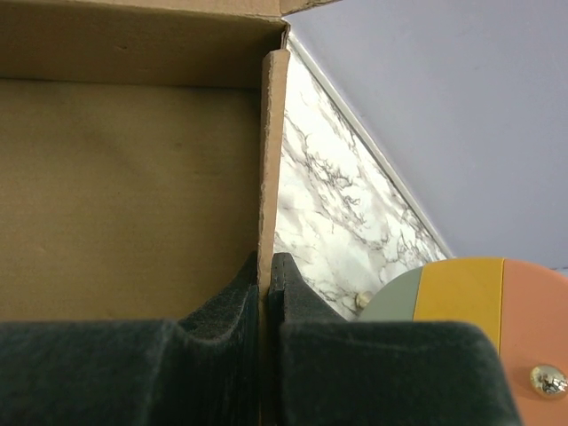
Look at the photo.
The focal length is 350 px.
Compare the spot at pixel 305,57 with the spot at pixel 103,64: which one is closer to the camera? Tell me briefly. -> Closer: the spot at pixel 103,64
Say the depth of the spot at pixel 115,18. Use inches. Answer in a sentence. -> The depth is 4.4 inches.
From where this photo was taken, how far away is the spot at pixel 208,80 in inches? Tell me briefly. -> 6.4 inches, roughly.
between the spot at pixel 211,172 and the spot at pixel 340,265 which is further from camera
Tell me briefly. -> The spot at pixel 340,265.
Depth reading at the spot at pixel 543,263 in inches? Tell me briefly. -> Depth: 23.1 inches.
